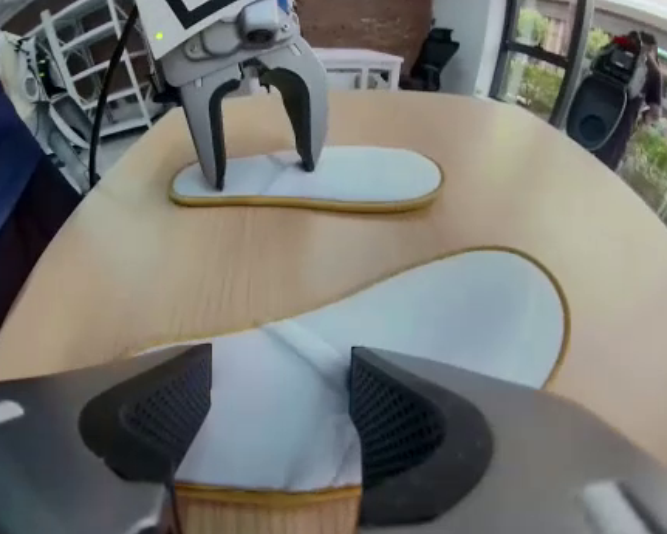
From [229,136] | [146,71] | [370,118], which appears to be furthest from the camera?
[146,71]

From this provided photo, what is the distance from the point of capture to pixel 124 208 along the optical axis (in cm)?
17.6

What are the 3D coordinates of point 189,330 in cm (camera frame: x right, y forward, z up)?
(-8.1, 11.8, -3.9)

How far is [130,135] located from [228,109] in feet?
11.102

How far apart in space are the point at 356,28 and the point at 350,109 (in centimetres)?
316.5

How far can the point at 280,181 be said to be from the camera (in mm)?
190

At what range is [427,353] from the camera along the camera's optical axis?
0.116m

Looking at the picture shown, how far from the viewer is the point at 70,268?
12.7cm

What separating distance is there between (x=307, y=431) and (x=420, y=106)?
525 mm

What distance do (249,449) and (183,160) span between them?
0.996 feet

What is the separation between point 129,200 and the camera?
18.4 centimetres

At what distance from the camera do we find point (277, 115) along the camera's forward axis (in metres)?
0.331

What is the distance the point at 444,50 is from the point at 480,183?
2722 mm

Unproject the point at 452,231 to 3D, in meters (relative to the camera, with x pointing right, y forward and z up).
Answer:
(0.097, 0.183, 0.026)

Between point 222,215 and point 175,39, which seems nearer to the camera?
point 175,39

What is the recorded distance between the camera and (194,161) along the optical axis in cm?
22.1

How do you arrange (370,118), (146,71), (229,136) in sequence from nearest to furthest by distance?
(229,136) < (370,118) < (146,71)

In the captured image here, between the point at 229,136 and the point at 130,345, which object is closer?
the point at 130,345

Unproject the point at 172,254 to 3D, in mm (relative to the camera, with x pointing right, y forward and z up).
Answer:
(-119, 147, 7)

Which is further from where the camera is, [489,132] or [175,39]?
[489,132]

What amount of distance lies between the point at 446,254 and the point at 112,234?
0.284 m

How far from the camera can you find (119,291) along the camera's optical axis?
12.5 cm

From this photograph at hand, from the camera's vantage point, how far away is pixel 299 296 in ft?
0.452
